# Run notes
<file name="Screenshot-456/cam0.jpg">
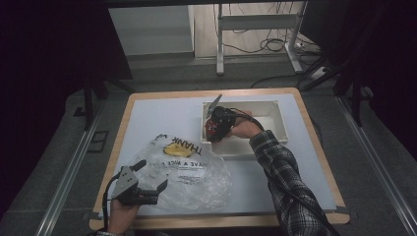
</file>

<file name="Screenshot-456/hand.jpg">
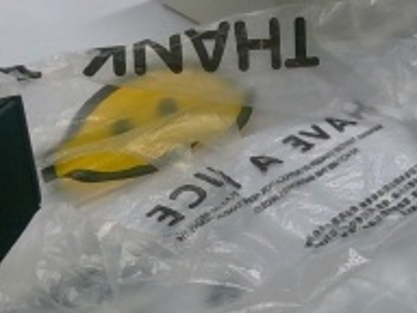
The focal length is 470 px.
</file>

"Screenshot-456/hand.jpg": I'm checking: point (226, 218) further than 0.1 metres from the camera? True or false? true
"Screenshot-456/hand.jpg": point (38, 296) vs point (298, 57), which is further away point (298, 57)
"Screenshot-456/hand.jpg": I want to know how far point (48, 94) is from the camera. 0.229 metres
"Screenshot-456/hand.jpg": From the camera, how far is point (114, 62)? 0.231 metres
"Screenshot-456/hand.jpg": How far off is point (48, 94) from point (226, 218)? 0.105 metres
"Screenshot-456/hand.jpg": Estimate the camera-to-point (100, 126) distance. 0.238 metres
